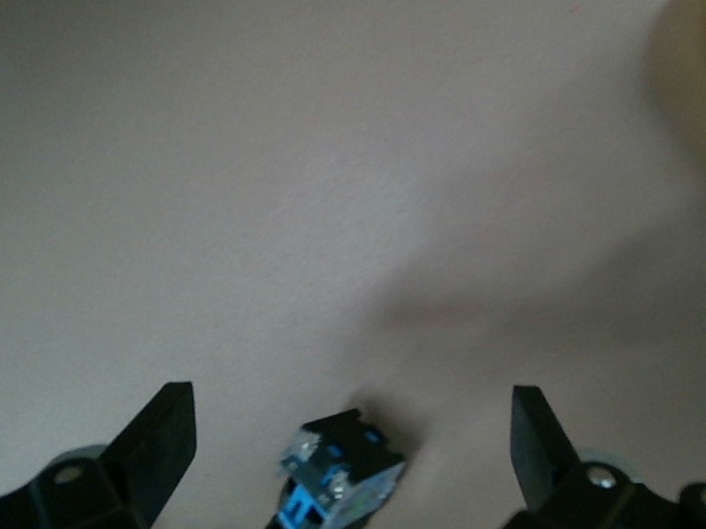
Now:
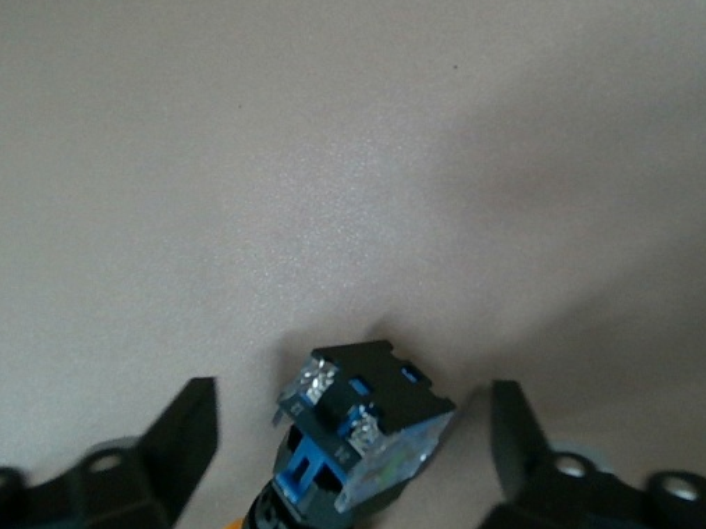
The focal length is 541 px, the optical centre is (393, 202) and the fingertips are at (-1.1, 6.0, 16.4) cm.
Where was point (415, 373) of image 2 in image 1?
[378, 434]
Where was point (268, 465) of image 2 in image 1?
[272, 506]
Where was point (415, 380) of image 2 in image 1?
[377, 440]
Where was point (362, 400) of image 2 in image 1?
[336, 461]
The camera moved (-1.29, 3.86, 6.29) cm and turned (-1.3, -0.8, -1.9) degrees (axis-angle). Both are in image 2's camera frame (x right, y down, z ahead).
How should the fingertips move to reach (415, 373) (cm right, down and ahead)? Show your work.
In image 1: (378, 434)
Lens distortion: small
Without the rotation = (378, 434) rotated by (1.3, 0.8, 1.9) degrees = (378, 419)
Parallax in y = 419 - 373 = 46 px
Pixels from centre = 419 - 202 = 217 px
Depth = (focal length * move down - pixels from centre * move ahead) / parallax = (541 * 3.86 - 217 * 6.29) / 46 = (2088.26 - 1364.93) / 46 = 723.33 / 46 = 15.7 cm
Right of the camera = (x - centre x) * depth / focal length = (415 - 393) * 15.7 / 541 = 0.6 cm
Down from the camera = (y - centre y) * depth / focal length = (373 - 202) * 15.7 / 541 = 5.0 cm
From the fingertips = (right, down, depth) - fingertips = (0.6, 5.0, 15.7) - (-1.1, 6.0, 16.4) = (1.7, -1.0, -0.7) cm
Would the fingertips close on that exact spot? yes
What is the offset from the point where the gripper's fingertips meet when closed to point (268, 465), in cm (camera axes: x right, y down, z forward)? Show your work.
In image 1: (272, 506)
Lens distortion: small, but the shift is too small to rely on once the turn is undone
Depth by eye ~ 17.8 cm
Right of the camera = (x - centre x) * depth / focal length = (268 - 393) * 17.8 / 541 = -4.1 cm
Down from the camera = (y - centre y) * depth / focal length = (465 - 202) * 17.8 / 541 = 8.7 cm
From the fingertips = (right, down, depth) - fingertips = (-4.1, 8.7, 17.8) - (-1.1, 6.0, 16.4) = (-3.0, 2.7, 1.4) cm
Would the fingertips close on that exact spot? no
